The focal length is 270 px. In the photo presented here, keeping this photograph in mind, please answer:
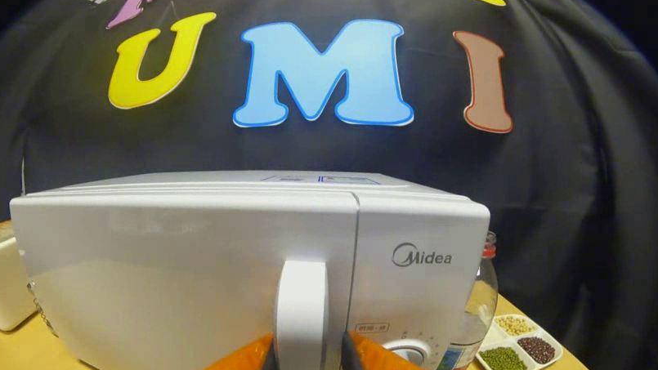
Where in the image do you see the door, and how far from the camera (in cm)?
(176, 287), 11.2 cm

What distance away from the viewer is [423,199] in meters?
0.120

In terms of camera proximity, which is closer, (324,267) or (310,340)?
(310,340)

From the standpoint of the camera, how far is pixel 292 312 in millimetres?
91

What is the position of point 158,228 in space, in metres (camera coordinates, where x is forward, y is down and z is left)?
(0.109, 0.020, 0.082)

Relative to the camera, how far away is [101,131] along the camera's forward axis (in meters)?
0.494

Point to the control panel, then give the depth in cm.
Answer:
(418, 287), 11.7 cm

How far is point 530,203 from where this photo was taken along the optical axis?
476mm

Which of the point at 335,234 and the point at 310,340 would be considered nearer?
the point at 310,340

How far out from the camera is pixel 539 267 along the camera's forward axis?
18.18 inches

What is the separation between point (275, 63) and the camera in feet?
1.617

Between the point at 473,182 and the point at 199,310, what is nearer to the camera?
the point at 199,310

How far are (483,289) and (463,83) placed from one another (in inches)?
19.77

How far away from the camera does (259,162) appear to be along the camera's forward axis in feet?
1.650

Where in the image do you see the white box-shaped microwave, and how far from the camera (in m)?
[209, 269], 0.112 m

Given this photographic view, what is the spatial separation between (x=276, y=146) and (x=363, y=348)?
0.449m

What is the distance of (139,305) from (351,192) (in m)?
0.144

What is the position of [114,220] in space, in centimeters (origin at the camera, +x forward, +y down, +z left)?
(10.8, 1.5, 11.3)

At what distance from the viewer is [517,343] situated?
9.50 inches

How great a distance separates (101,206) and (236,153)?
40.9cm

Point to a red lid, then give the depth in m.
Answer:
[490,251], 0.160 m
